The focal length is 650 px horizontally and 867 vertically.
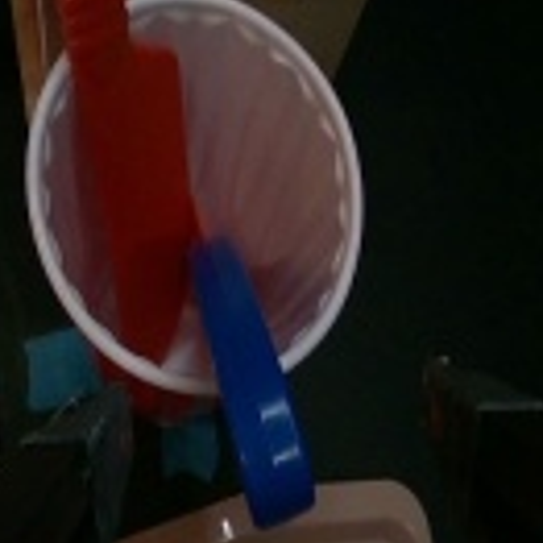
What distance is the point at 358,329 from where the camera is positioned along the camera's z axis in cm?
31.5

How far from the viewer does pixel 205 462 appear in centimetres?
27.9

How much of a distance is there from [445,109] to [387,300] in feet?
0.33

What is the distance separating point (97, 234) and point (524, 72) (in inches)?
11.05

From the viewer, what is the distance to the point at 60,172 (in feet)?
0.66

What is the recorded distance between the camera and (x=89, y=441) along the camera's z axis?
0.11 meters

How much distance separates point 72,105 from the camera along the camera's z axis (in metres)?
0.20

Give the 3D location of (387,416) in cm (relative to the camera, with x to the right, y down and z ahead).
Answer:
(5.4, 5.1, 30.3)

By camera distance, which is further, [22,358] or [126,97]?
[22,358]

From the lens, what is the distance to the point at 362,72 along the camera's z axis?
367 millimetres

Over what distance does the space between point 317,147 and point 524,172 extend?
19.3cm

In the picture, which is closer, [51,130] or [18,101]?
[51,130]

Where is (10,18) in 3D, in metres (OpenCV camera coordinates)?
(-0.130, -0.094, 0.324)

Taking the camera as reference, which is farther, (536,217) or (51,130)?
(536,217)

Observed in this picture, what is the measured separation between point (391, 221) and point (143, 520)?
16.7 centimetres

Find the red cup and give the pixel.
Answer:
[196, 192]

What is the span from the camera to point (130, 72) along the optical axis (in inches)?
8.24

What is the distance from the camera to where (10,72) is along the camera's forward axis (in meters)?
0.32
